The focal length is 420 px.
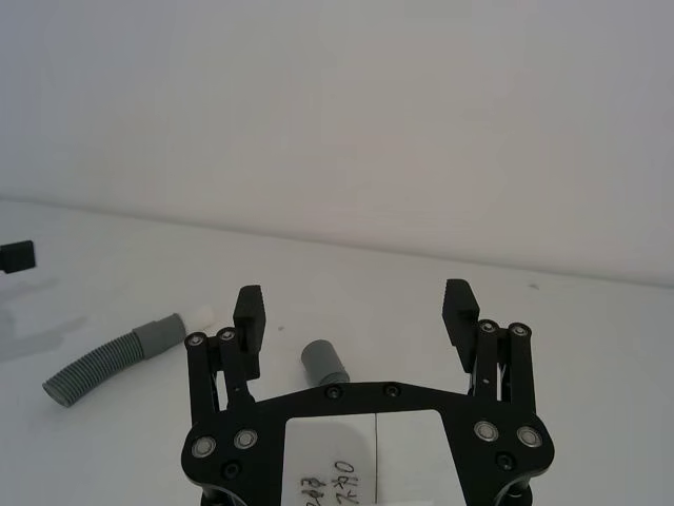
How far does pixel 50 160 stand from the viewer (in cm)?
50.1

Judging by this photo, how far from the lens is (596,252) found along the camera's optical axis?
0.427 m

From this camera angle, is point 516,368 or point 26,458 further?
point 26,458

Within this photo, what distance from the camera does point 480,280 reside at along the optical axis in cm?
43.1

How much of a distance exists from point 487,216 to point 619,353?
6.73 inches

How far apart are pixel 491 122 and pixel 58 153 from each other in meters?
0.490

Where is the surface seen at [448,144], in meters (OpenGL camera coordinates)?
(0.104, 0.103, -0.395)

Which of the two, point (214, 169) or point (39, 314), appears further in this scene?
point (214, 169)

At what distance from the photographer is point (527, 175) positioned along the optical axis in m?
0.397

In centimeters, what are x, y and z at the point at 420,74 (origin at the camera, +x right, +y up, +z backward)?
(7.2, 15.8, -36.3)

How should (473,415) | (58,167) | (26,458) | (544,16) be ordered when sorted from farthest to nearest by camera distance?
(58,167)
(544,16)
(26,458)
(473,415)

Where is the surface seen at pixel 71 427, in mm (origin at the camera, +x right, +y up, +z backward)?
(-181, -118, -276)

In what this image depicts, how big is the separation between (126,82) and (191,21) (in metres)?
0.104

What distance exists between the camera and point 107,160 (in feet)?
1.596

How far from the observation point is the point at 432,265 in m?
0.450

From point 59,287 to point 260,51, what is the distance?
0.962ft

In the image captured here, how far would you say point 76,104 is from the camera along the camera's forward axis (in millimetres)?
451

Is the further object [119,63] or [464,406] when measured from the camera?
[119,63]

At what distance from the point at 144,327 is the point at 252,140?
0.219 metres

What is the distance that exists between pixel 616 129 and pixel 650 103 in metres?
0.029

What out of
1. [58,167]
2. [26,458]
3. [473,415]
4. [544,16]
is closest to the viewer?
[473,415]

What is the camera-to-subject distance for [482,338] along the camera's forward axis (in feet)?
0.468

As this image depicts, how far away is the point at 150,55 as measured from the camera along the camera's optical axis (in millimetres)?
404
